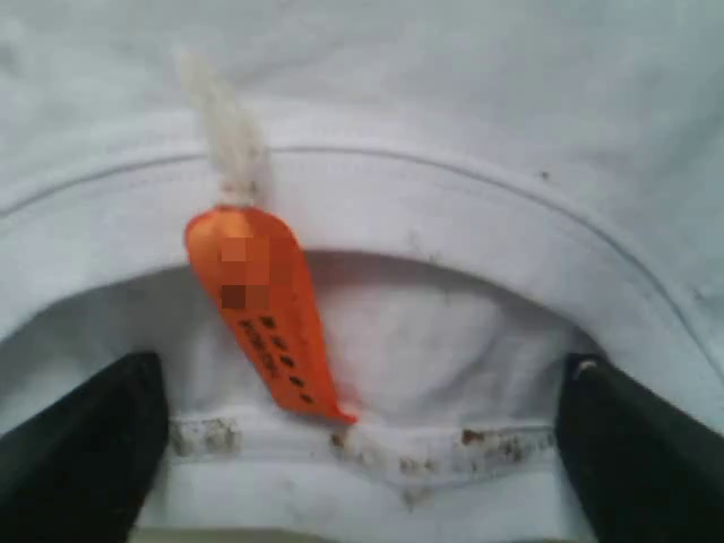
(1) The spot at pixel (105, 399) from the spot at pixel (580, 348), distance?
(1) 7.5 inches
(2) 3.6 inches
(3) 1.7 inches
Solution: (2)
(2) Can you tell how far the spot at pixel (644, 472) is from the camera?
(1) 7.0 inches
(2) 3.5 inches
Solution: (2)
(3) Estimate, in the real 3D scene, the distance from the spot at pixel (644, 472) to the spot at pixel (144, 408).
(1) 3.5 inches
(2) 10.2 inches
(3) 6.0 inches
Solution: (1)
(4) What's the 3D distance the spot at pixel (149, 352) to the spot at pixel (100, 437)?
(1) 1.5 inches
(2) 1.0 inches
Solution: (2)
